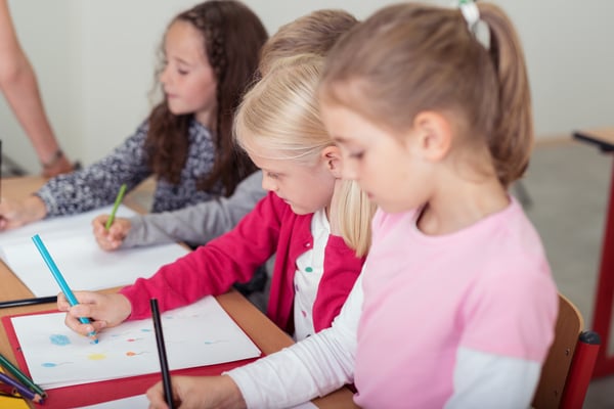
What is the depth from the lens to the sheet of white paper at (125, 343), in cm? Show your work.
Opposite edges: (23, 356), (242, 329)
Real size across the line of sight ≈ 29.6 cm
Size in pixels = √((242 − 23)² + (356 − 329)²) = 221 px
Focal length ≈ 770 px
Distance from the camera = focal length × real size ÷ size in pixels = 770 × 29.6 ÷ 221 = 103.1 cm
